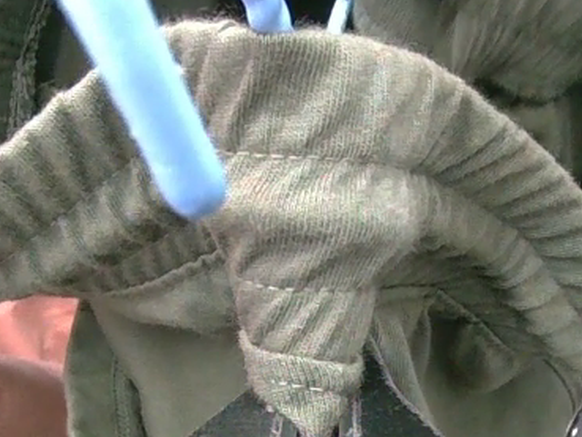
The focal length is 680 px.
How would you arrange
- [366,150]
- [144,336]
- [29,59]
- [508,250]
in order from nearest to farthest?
[366,150] < [508,250] < [144,336] < [29,59]

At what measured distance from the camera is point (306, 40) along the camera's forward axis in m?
0.091

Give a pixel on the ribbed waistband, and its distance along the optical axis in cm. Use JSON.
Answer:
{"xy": [320, 346], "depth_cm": 9.9}

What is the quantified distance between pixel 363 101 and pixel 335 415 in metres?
0.044

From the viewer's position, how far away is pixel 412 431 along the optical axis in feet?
0.281

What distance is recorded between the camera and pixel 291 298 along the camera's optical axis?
0.323ft

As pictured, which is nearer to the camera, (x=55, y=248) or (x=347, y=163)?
(x=347, y=163)

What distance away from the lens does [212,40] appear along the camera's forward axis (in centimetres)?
9.5

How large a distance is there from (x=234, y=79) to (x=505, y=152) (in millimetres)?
43

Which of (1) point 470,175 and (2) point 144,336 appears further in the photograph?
(2) point 144,336

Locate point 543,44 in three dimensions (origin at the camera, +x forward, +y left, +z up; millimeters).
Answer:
(144, -54, 37)

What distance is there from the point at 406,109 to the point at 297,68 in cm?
1.6

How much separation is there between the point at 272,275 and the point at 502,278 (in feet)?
0.154

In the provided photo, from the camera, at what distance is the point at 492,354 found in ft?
0.474

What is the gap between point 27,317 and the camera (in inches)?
16.96

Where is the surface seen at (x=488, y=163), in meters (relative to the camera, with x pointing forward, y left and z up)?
(0.105, -0.031, 0.009)

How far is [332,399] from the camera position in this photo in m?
0.098

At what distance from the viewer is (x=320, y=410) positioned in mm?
96
